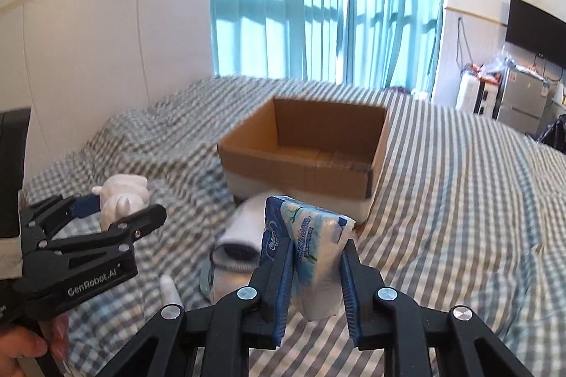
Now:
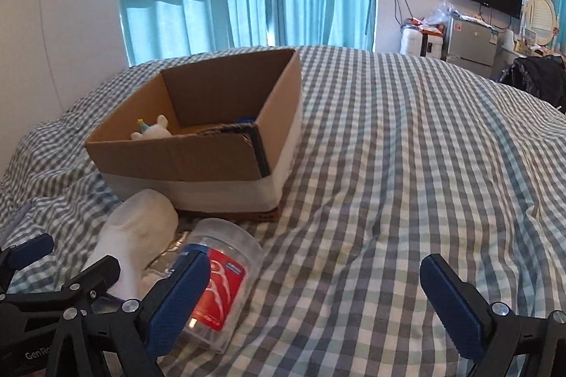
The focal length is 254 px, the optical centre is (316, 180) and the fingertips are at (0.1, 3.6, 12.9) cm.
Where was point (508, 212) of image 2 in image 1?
[518, 247]
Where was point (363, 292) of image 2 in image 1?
[416, 279]
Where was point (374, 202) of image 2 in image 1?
[428, 228]
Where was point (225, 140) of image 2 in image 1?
[349, 173]
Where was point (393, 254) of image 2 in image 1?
[437, 261]
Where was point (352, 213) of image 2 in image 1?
[413, 232]
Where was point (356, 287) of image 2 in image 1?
[412, 276]
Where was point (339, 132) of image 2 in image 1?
[407, 174]
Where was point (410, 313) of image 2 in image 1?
[443, 297]
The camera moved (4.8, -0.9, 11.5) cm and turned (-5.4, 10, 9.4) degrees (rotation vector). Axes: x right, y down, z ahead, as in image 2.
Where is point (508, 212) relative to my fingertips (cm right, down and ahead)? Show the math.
In image 1: (518, 247)
Lens distortion: too large to triangulate
Depth by eye ~ 20.8 cm
Right of the camera ~ 20.2 cm
Down from the camera ~ 3.3 cm
Offset = (right, down, depth) - fingertips = (20.2, 3.3, 20.8) - (0.1, 3.6, 12.9) = (20.1, -0.3, 7.9) cm
Between the fingers? no
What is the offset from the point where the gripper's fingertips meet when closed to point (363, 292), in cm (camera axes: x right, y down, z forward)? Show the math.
In image 1: (416, 279)
Lens distortion: significant, but it mostly cancels in the depth
Without the rotation = (416, 279) rotated by (5.4, -10, -9.4) degrees = (377, 235)
Parallax in y = 235 - 292 = -57 px
Pixels from centre = 235 - 180 = 55 px
Depth = (focal length * move down - pixels from centre * move ahead) / parallax = (254 * (-0.9) - 55 * 11.5) / (-57) = (-228.6 - 632.5) / (-57) = -861.1 / (-57) = 15.1 cm
Right of the camera ~ 3.0 cm
Down from the camera ~ 7.3 cm
Offset = (right, down, depth) - fingertips = (3.0, 7.3, 15.1) - (0.1, 3.6, 12.9) = (2.9, 3.7, 2.2) cm
Between the fingers? no
